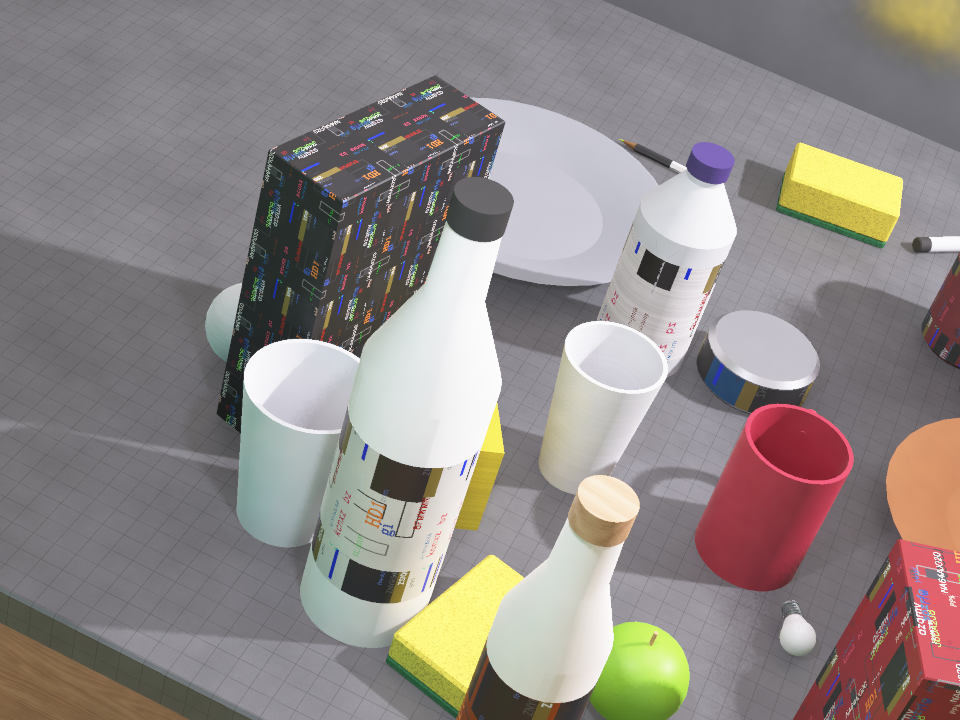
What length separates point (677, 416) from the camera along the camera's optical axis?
1234 mm

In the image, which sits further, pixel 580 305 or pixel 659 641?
pixel 580 305

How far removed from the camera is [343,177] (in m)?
0.986

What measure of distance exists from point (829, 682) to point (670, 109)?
0.703 m

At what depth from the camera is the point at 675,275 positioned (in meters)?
1.194

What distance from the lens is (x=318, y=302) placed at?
3.334ft

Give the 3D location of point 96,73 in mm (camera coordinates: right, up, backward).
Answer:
(-303, 226, -1377)

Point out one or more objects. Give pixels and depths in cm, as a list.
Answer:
- bottle (557,617): 83.8 cm

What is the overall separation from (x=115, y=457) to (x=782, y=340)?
0.493m

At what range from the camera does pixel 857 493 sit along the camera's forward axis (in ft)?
3.999

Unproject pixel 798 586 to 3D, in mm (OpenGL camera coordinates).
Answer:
(207, -147, -1135)

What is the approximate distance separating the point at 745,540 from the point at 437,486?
0.259 m

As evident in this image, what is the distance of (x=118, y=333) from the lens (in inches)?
45.61

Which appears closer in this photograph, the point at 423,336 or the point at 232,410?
the point at 423,336

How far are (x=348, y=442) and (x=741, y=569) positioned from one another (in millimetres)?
310

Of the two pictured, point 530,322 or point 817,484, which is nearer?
point 817,484

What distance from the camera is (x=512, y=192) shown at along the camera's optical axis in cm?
138.6

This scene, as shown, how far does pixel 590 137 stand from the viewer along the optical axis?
1446 millimetres
